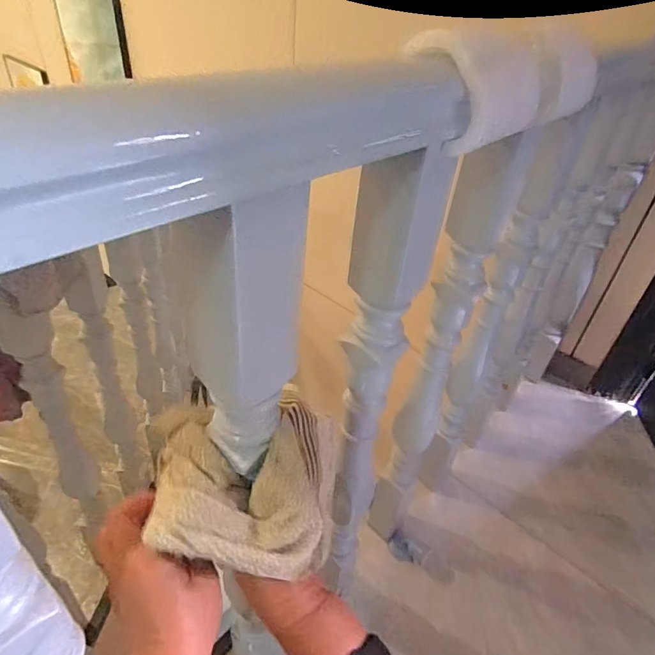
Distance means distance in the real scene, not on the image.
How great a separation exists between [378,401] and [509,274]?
0.33 m

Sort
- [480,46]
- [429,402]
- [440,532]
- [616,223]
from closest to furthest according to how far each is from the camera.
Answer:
[480,46], [429,402], [440,532], [616,223]

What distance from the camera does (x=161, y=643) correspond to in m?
0.32

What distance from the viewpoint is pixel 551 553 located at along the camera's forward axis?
2.923ft

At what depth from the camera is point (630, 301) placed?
114.6cm

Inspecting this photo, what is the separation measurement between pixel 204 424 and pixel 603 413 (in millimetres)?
1197

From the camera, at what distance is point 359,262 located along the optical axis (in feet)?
1.34

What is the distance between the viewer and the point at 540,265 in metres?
0.82

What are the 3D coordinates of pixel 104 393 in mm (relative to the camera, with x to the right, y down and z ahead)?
(-483, 143, 987)

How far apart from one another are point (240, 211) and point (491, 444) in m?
1.02

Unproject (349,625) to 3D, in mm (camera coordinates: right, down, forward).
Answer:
(18, 240, 368)

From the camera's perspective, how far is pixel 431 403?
0.69 meters

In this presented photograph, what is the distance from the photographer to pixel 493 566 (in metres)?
0.85

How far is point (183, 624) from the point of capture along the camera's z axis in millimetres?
327

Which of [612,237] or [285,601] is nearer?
[285,601]

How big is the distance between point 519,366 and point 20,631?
1035mm

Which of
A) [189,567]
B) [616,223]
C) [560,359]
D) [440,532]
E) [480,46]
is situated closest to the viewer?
[480,46]

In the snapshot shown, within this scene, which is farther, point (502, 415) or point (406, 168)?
point (502, 415)

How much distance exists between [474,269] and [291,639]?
430 millimetres

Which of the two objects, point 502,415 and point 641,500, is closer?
point 641,500

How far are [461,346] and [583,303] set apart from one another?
573 mm

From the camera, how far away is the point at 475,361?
80.7 cm

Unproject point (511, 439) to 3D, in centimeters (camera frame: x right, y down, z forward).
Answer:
(44.5, 27.1, 110.2)
